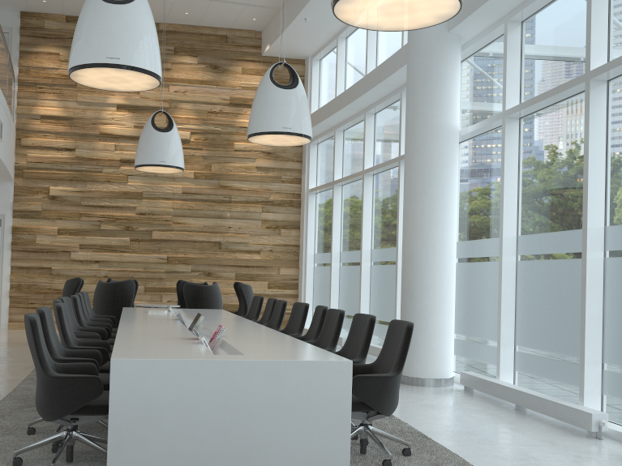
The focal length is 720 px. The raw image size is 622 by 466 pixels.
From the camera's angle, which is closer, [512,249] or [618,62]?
[618,62]

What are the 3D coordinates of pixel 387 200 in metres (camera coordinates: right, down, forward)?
(1.27, -0.54, 12.18)

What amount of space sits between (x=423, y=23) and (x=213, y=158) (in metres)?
10.9

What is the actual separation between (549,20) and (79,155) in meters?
10.4

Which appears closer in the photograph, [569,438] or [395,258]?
[569,438]

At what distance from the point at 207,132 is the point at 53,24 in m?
3.94

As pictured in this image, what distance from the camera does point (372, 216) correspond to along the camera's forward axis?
1279 cm

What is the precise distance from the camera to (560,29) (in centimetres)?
753

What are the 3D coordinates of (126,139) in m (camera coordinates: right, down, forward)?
(-3.96, -2.00, 15.34)

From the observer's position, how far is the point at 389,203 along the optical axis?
1207cm

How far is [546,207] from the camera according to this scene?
762cm

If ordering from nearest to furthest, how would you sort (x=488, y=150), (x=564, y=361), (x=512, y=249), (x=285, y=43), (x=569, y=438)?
(x=569, y=438)
(x=564, y=361)
(x=512, y=249)
(x=488, y=150)
(x=285, y=43)

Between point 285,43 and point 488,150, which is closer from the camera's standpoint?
point 488,150

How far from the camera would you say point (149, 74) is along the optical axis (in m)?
6.62

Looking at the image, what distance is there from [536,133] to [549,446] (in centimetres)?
355

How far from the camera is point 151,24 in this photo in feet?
22.1

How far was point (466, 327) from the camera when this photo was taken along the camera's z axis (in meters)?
9.26

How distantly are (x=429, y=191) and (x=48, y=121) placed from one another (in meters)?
9.54

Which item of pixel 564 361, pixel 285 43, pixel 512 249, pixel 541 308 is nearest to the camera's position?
pixel 564 361

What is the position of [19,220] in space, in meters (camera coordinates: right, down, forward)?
(-6.12, -0.26, 14.78)

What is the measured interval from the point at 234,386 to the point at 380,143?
28.7 ft

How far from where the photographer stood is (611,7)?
22.1 feet

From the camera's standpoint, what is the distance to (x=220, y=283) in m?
15.6
